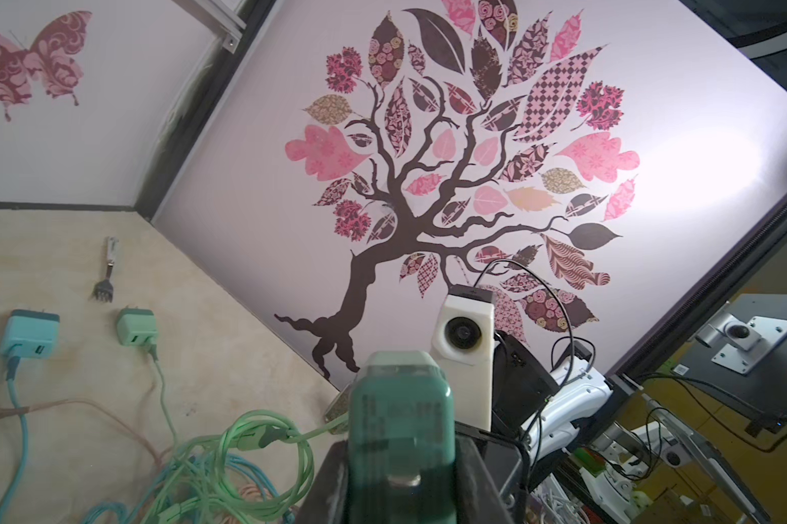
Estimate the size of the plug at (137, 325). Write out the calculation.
Actual size ≈ 5.2 cm
Edge pixels: (137, 308), (137, 346)
Size in pixels = 346 − 308 = 38 px
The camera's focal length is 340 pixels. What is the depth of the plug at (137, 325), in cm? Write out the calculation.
Depth = focal length × actual size ÷ size in pixels = 340 × 5.2 ÷ 38 = 46.5 cm
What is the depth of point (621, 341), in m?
0.693
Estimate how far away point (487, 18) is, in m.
0.653
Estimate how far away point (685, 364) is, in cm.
75.3
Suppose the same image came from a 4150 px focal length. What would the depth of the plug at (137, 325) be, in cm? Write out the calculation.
Depth = focal length × actual size ÷ size in pixels = 4150 × 5.2 ÷ 38 = 567.9 cm
